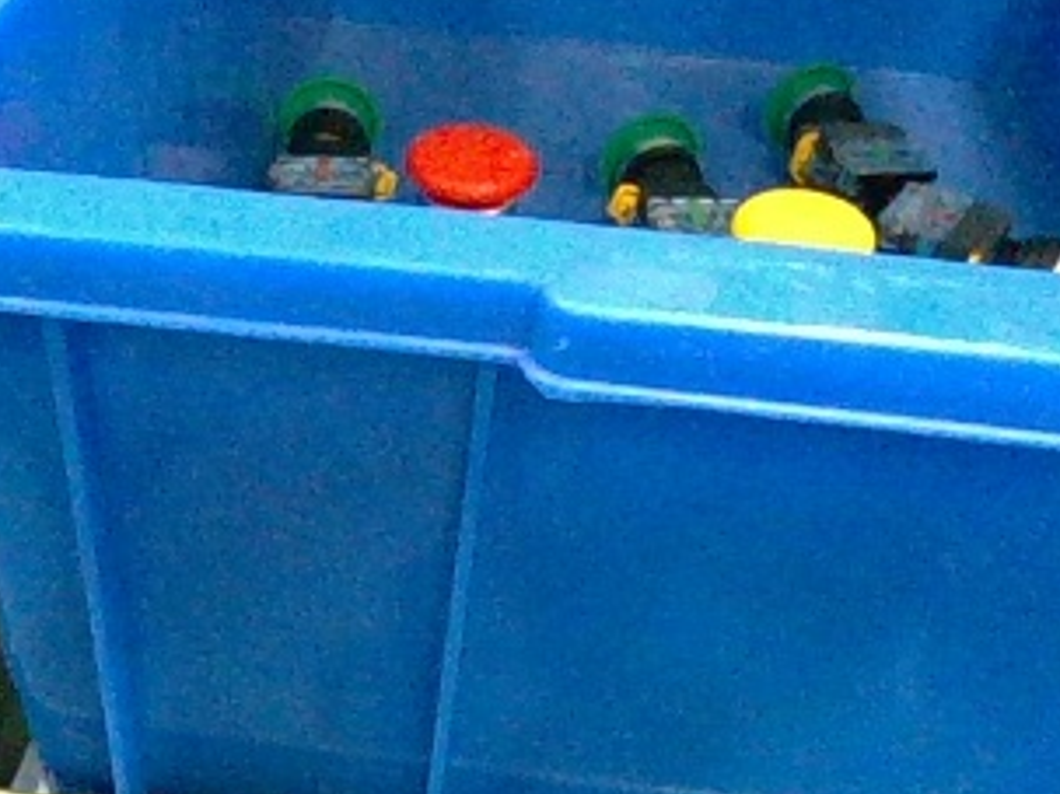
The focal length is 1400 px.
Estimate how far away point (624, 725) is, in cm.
26.0
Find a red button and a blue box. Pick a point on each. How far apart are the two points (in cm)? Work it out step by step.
Red button: at (470, 166), depth ≈ 47.5 cm
Blue box: at (554, 540), depth ≈ 22.6 cm
Gap in the image plane ≈ 12.6 cm
Depth gap = 47.5 - 22.6 = 24.9 cm
Total distance = sqrt(gap in the image plane^2 + depth gap^2) = sqrt(12.6^2 + 24.9^2) = 27.9 cm
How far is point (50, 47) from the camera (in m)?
0.270
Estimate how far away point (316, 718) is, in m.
0.274
